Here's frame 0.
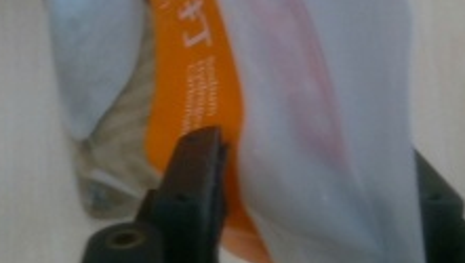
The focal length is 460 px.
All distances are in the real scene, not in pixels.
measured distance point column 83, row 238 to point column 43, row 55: 9cm
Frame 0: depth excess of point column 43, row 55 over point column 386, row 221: 16cm
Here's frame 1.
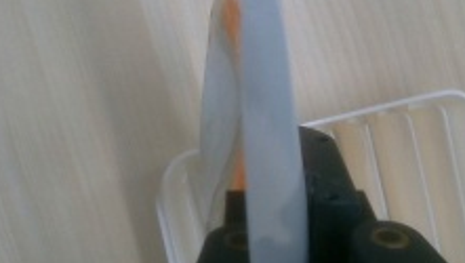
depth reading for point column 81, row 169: 34cm
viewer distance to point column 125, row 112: 34cm
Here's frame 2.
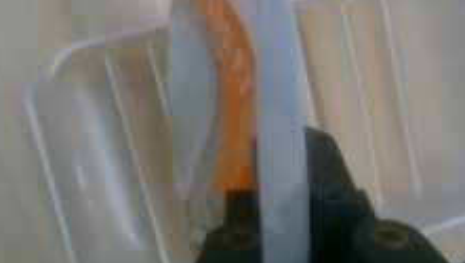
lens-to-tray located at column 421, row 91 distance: 29cm
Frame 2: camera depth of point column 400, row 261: 7cm
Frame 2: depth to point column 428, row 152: 30cm
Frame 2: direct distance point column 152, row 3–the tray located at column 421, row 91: 18cm
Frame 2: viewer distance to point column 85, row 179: 30cm
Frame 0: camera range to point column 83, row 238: 22cm
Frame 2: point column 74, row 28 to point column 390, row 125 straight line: 22cm
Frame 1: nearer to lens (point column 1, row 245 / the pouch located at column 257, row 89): the pouch located at column 257, row 89
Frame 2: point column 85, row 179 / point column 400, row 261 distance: 27cm
